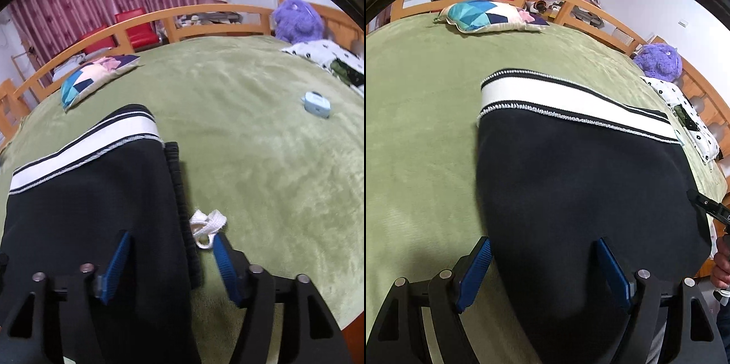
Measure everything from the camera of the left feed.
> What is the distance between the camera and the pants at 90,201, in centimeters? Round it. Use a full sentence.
Relative to the camera, the pants at 90,201 sits at a depth of 15 cm.
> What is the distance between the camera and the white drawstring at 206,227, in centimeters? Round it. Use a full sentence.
Relative to the camera, the white drawstring at 206,227 sits at a depth of 15 cm.
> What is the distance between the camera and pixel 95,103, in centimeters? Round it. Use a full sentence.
Relative to the camera, pixel 95,103 sits at a depth of 45 cm.
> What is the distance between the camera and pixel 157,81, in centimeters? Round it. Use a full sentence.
Relative to the camera, pixel 157,81 sits at a depth of 44 cm.
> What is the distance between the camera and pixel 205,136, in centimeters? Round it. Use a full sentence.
Relative to the camera, pixel 205,136 sits at a depth of 25 cm.
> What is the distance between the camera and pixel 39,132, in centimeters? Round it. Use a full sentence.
Relative to the camera, pixel 39,132 sits at a depth of 50 cm.
